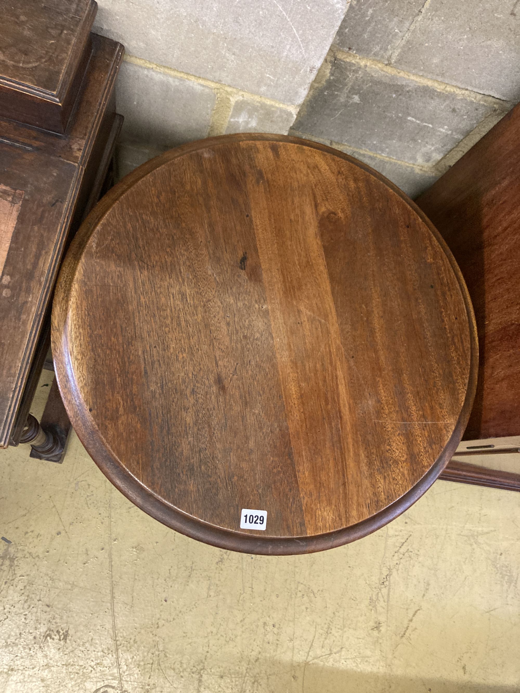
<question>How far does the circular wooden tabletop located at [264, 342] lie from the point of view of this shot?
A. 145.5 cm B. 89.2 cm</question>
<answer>B.</answer>
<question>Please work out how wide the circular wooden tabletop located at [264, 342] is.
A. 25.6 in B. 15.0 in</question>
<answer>A.</answer>
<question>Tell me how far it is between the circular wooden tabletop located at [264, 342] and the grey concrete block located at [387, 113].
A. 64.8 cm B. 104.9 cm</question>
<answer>A.</answer>
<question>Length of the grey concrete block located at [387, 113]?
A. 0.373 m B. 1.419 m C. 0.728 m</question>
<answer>A.</answer>
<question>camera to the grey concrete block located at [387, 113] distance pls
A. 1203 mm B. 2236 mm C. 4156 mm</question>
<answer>A.</answer>
